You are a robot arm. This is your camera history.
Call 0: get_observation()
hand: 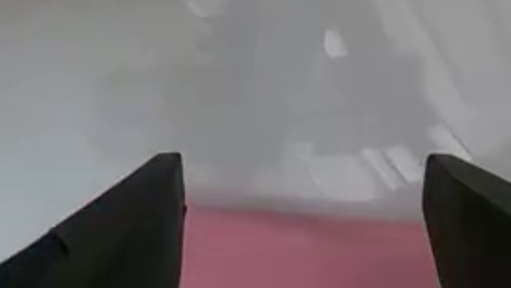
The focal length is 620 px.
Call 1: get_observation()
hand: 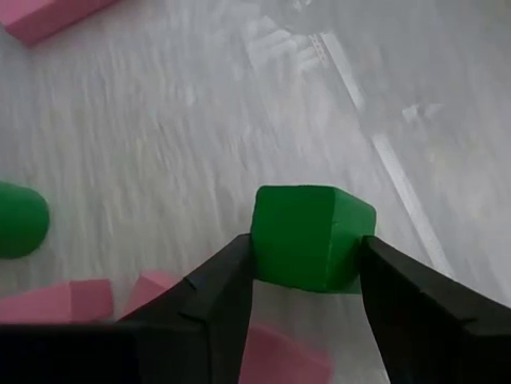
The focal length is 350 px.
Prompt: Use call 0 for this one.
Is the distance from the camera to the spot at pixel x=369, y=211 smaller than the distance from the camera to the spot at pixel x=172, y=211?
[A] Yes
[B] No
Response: [B] No

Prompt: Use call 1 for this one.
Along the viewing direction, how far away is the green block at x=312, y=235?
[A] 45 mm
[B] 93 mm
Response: [B] 93 mm

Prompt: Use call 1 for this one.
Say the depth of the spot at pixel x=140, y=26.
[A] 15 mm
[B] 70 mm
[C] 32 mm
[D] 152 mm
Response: [D] 152 mm

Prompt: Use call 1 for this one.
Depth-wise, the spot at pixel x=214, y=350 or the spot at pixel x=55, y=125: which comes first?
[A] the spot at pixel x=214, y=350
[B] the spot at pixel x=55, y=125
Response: [A] the spot at pixel x=214, y=350

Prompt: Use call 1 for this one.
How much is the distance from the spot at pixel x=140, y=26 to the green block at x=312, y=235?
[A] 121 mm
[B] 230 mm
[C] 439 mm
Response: [A] 121 mm

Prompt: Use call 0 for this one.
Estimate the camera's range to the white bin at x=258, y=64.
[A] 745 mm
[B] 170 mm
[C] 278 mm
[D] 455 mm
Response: [B] 170 mm

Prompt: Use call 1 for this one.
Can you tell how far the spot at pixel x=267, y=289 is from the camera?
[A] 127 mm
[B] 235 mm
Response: [A] 127 mm

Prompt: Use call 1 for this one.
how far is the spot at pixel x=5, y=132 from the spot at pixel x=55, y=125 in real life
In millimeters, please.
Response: 24 mm

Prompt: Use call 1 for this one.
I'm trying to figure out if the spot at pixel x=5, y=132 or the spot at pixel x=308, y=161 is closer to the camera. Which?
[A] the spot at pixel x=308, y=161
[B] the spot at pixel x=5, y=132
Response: [A] the spot at pixel x=308, y=161

